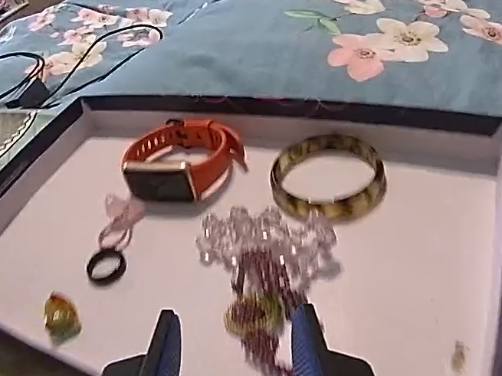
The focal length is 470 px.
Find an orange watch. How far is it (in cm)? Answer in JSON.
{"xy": [152, 180], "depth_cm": 26.1}
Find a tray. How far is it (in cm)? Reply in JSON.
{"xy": [420, 298], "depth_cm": 18.7}
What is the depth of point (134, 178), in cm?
26.4
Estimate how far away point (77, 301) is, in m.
0.231
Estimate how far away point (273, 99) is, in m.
0.275
